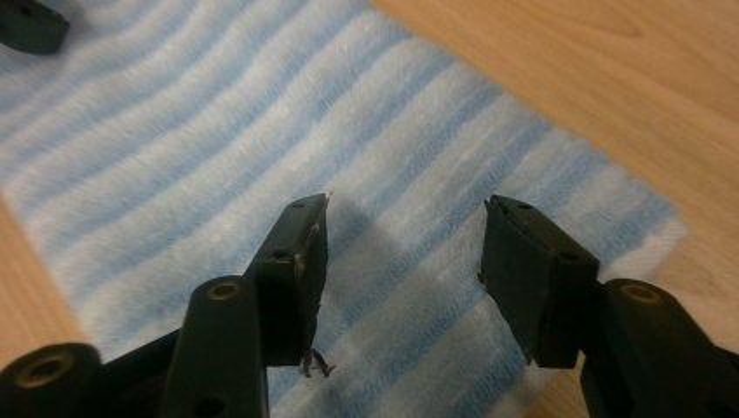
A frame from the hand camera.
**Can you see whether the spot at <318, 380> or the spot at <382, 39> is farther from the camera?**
The spot at <382, 39> lies farther out.

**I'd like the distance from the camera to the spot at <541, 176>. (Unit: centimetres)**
11.0 cm.

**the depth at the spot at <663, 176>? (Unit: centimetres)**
Somewhere near 12.2 cm.

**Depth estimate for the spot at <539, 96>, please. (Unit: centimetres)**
13.7 cm, roughly.

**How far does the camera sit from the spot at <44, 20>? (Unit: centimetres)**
The spot at <44, 20> sits about 14.1 cm away.

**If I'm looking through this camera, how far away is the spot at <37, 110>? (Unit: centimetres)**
It's 14.5 cm away.

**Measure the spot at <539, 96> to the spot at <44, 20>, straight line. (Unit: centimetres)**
Estimated: 18.5 cm.

